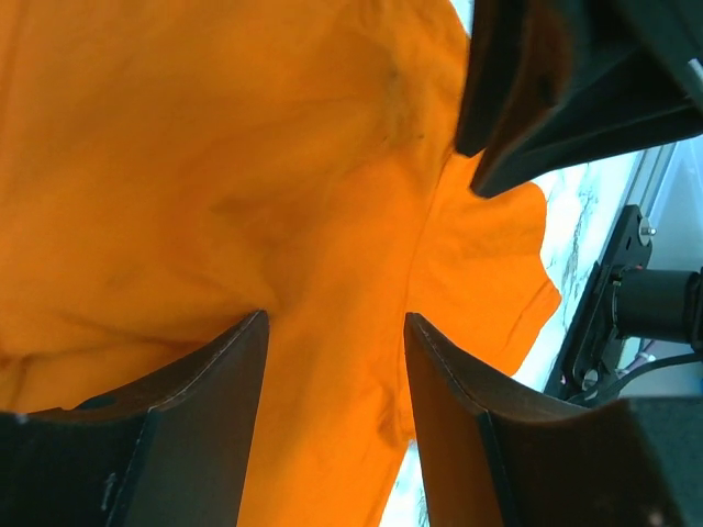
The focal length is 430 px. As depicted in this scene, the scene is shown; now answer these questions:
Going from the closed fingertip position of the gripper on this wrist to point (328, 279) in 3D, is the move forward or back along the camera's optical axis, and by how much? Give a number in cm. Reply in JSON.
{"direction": "forward", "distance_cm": 4.7}

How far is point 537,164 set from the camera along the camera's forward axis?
0.499ft

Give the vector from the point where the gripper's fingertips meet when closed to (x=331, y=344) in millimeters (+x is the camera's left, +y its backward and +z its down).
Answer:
(4, -49, 16)

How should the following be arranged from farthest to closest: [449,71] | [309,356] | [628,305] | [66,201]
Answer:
[628,305]
[449,71]
[309,356]
[66,201]

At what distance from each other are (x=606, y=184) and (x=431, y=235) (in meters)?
0.261

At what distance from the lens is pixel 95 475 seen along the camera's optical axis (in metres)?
0.054

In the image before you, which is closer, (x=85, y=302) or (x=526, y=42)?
(x=526, y=42)

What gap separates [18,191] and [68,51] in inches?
1.78

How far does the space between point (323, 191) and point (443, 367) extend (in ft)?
0.375

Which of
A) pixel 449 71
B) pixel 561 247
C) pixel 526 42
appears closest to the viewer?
pixel 526 42

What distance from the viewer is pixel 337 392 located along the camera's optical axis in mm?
201

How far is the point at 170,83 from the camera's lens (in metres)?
0.148

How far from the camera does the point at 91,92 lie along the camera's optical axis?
0.133m

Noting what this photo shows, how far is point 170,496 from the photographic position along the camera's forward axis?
69mm

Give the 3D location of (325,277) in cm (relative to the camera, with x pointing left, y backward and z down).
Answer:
(1.3, -19.4, 0.4)

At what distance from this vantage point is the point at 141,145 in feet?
0.470

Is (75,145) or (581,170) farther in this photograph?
(581,170)

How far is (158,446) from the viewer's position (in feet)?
0.211

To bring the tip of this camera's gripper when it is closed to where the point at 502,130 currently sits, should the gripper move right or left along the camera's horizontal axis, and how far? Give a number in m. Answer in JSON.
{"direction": "right", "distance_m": 0.054}

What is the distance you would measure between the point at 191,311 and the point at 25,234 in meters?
0.055

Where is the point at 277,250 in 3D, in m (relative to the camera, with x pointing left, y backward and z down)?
(0.032, -0.178, -0.007)

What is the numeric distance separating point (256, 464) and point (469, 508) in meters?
0.129

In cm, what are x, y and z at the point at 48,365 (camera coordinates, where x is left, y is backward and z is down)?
(9.4, -13.1, 3.0)

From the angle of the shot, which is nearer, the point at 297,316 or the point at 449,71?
the point at 297,316

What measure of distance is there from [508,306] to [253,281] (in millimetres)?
188

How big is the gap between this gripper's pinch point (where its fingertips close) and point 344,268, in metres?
0.055

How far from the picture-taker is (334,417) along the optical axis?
0.659ft
